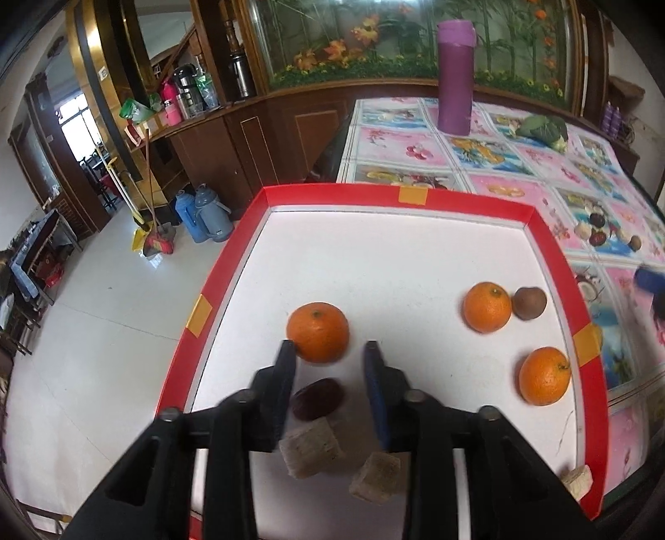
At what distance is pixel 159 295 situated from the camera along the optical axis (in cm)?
133.0

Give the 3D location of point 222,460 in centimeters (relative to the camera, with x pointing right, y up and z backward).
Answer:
(-2.7, -4.5, -4.9)

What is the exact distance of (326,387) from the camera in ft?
0.40

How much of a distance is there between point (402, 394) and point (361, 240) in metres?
0.14

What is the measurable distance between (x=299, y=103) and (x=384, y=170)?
1.15m

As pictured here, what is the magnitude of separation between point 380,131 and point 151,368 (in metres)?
1.38

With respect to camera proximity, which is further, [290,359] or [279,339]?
[279,339]

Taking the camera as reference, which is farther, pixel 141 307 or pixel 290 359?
pixel 141 307

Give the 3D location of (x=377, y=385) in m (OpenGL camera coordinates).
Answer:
(0.017, -0.038, -0.087)

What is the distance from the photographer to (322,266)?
0.19 metres

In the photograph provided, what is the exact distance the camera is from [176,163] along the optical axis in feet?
5.25

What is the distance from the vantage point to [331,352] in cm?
12.9

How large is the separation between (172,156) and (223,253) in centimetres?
202.9

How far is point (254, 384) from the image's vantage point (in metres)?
0.09

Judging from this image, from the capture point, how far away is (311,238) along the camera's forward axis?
209mm

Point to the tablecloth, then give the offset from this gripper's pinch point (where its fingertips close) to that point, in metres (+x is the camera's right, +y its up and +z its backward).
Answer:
(491, 183), offset (0.201, 0.157, -0.127)

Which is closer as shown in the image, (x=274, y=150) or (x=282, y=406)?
(x=282, y=406)

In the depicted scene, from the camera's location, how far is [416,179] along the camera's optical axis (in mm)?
275
